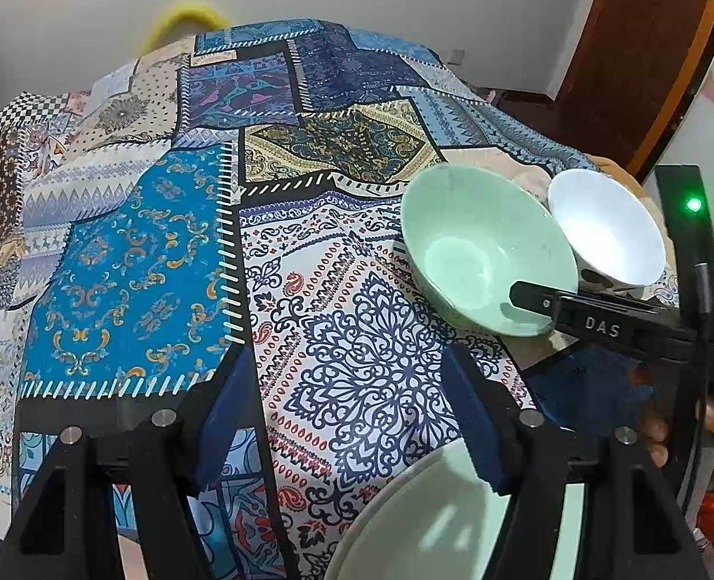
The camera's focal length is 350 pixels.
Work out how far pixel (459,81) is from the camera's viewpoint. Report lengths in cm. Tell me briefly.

Around 56.2 centimetres.

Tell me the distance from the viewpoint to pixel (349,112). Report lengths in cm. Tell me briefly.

It's 42.4 centimetres away.

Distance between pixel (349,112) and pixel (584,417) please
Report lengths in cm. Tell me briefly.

They're about 43.8 centimetres apart.

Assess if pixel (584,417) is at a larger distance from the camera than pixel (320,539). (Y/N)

Y

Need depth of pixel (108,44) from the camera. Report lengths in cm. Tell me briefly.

About 78.6 centimetres from the camera.

